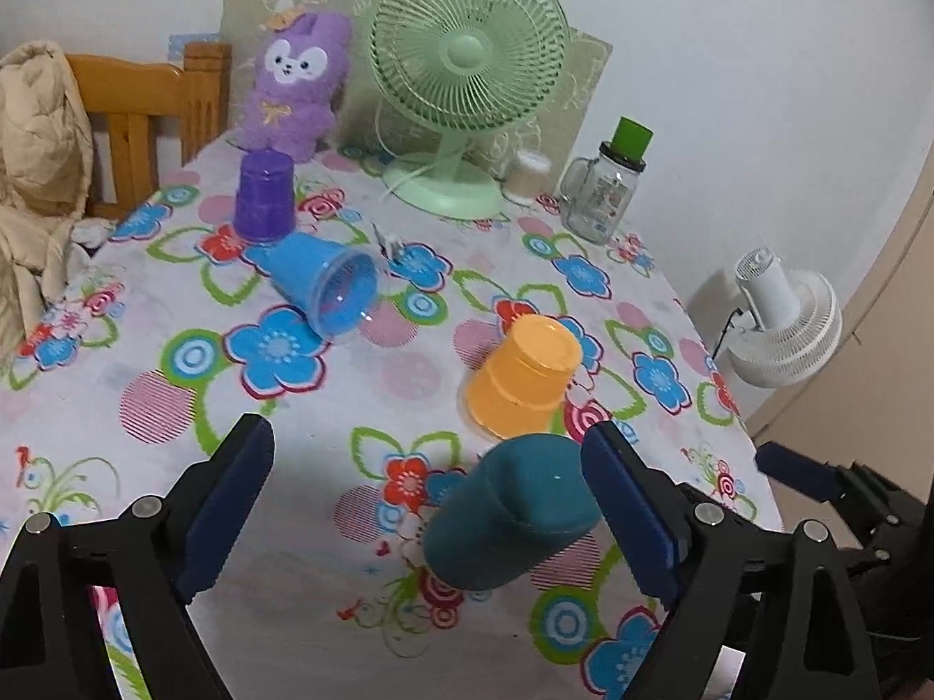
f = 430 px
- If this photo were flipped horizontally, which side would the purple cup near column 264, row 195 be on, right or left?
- Right.
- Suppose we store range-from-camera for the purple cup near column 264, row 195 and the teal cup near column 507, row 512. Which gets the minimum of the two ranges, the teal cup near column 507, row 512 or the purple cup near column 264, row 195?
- The teal cup.
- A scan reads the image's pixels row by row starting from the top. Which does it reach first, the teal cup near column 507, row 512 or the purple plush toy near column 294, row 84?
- The purple plush toy.
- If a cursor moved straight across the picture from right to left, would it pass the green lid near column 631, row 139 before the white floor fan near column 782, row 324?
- No.
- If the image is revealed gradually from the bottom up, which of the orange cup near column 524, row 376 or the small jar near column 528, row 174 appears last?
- The small jar.
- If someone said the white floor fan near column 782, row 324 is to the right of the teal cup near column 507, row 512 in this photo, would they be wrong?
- No.
